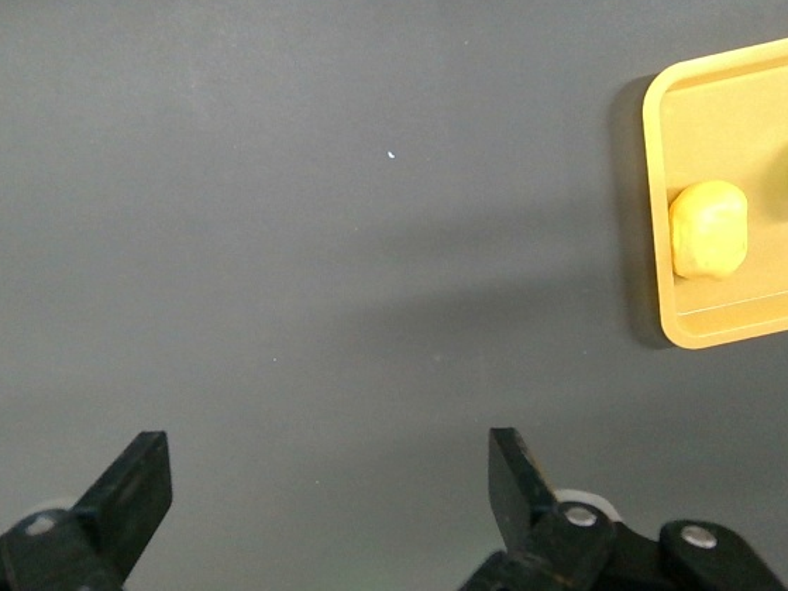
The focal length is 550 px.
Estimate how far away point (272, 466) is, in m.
0.557
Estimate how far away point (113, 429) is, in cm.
54.1
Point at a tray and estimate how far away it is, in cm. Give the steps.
Pixel: (729, 114)
Opposite edges: (727, 52), (727, 342)
Size in pixels = 342 - 52 = 290 px
Physical size ≈ 26.3 cm
Distance from the camera = focal length · physical size / size in pixels = 550 · 26.3 / 290 = 49.9 cm
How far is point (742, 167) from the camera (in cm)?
49.7
